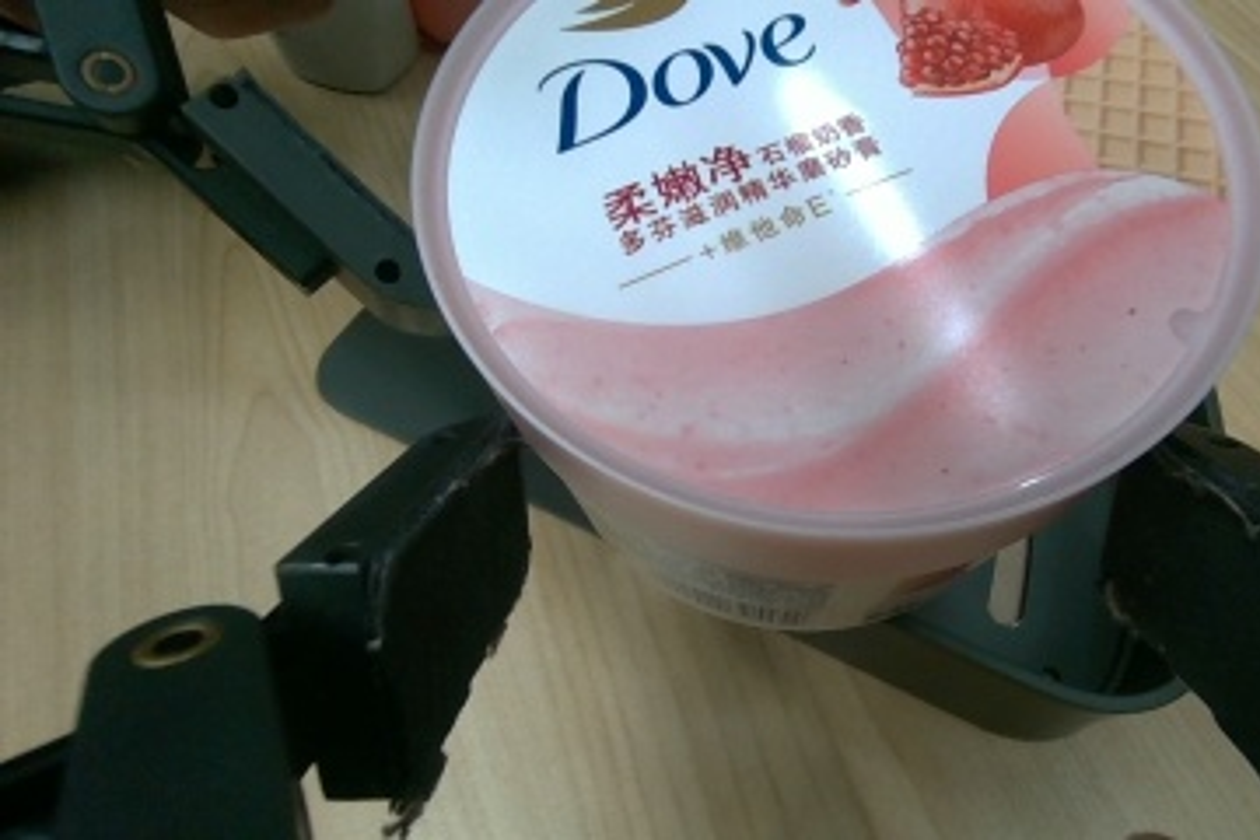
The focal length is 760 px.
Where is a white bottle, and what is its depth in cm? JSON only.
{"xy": [348, 50], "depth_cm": 25.2}
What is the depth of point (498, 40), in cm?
9.0
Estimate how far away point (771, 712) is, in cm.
17.0
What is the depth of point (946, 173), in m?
0.073
